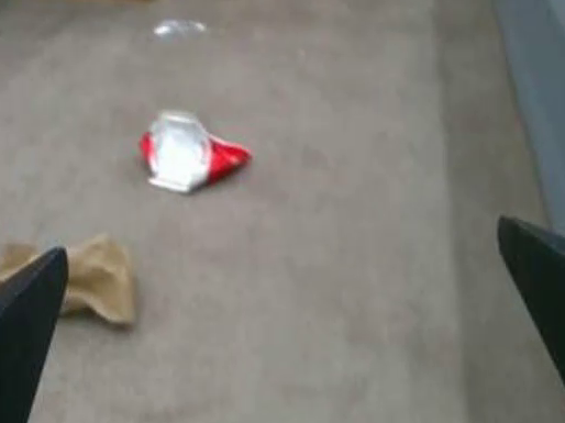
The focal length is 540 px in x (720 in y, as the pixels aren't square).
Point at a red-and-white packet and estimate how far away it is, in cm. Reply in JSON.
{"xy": [191, 155], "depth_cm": 76.6}
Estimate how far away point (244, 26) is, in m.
1.173
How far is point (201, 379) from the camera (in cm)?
53.6
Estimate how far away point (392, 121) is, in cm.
87.5
